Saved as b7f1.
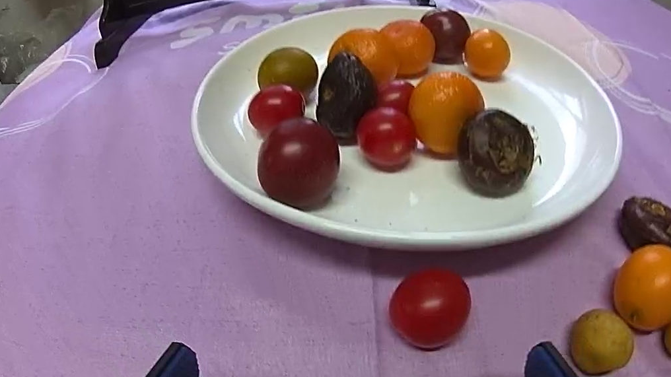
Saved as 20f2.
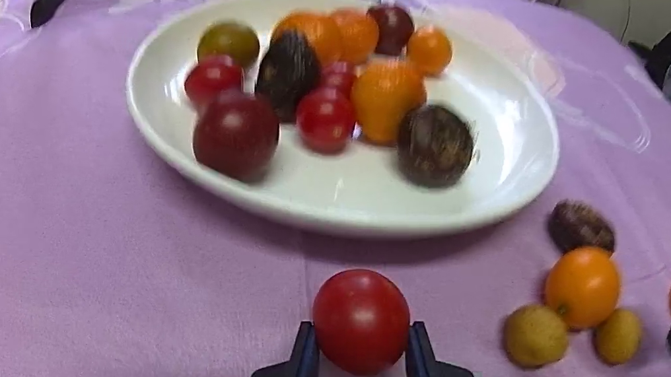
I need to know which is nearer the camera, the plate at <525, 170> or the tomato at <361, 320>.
the tomato
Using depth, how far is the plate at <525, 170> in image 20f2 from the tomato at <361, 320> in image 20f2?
146 mm
